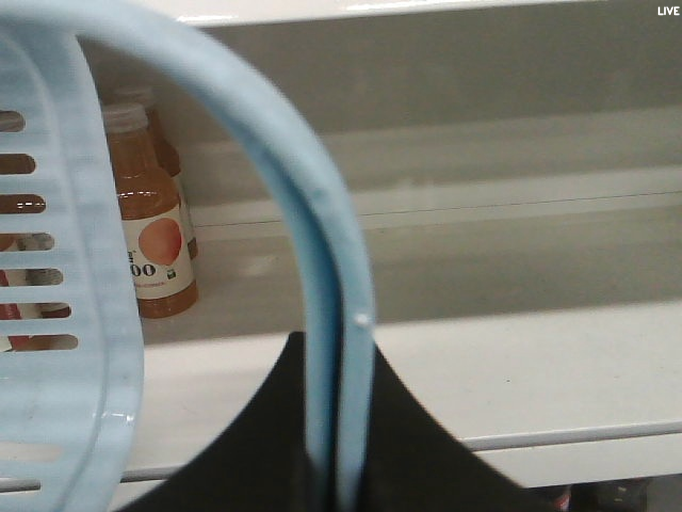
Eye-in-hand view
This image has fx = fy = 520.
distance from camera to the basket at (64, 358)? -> From where the picture was taken, the basket at (64, 358) is about 0.237 m away.
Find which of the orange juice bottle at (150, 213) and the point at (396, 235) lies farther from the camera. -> Of the orange juice bottle at (150, 213) and the point at (396, 235), the one with the larger depth is the point at (396, 235).
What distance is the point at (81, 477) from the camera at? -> From where the picture was taken, the point at (81, 477) is about 0.244 m away.
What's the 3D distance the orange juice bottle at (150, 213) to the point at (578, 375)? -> The distance of the orange juice bottle at (150, 213) from the point at (578, 375) is about 0.374 m.
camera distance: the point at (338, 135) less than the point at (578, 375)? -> no
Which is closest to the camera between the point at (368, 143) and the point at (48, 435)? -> Weighing the point at (368, 143) against the point at (48, 435) for camera distance, the nearer is the point at (48, 435).
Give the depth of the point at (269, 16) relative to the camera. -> Relative to the camera, the point at (269, 16) sits at a depth of 0.282 m.
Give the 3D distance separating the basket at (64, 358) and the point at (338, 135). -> As the crow flies, the basket at (64, 358) to the point at (338, 135) is 0.433 m.
